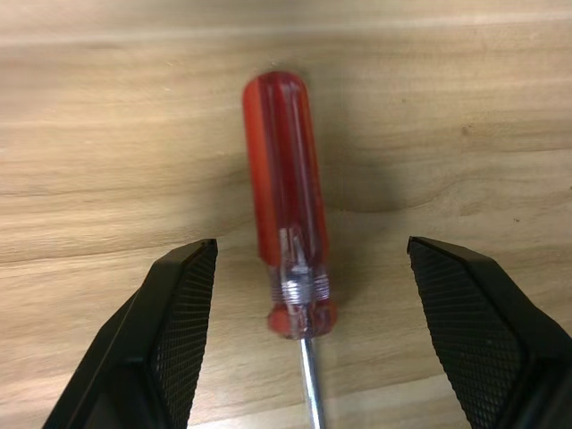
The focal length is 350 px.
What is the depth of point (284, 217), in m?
0.111
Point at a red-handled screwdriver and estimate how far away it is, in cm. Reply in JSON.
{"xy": [289, 206], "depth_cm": 11.1}
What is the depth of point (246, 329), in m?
0.123
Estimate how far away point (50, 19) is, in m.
0.132
